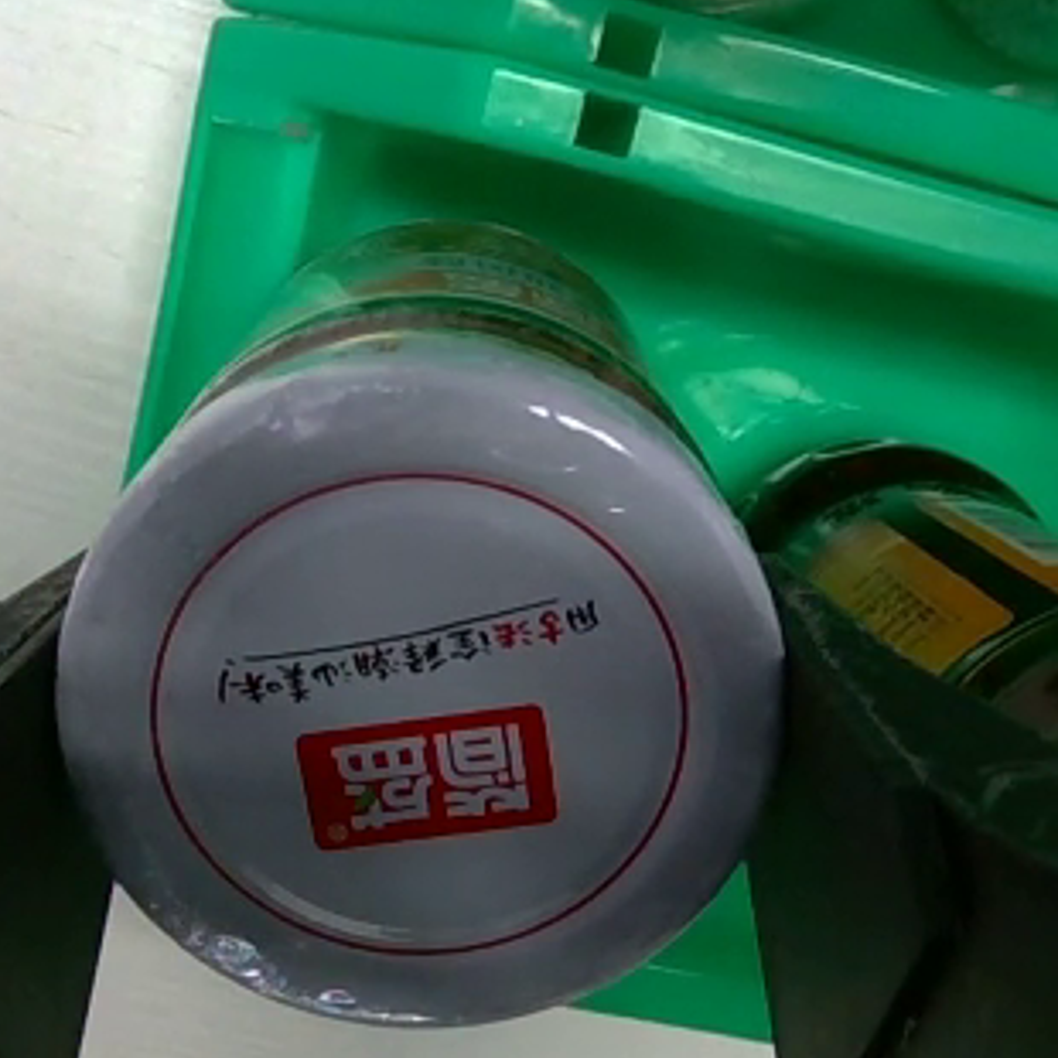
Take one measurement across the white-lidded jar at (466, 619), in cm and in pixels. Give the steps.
Real span ~ 5.7 cm
Edge pixels: (96, 831), (707, 483)
Span in pixels = sqrt((707 - 96)**2 + (831 - 483)**2) = 703 px
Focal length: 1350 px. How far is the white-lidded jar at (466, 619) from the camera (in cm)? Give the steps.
Depth = focal length * real span / span in pixels = 1350 * 5.7 / 703 = 10.9 cm
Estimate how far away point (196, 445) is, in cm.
10.2
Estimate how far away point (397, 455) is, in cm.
10.2
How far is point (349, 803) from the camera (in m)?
0.11
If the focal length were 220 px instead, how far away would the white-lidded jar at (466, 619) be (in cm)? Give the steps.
Depth = focal length * real span / span in pixels = 220 * 5.7 / 703 = 1.8 cm
